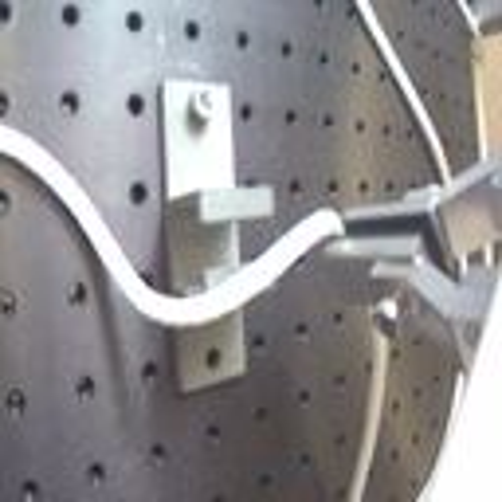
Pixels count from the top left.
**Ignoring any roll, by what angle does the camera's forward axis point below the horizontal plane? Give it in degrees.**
55

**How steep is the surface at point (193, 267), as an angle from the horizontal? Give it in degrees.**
3

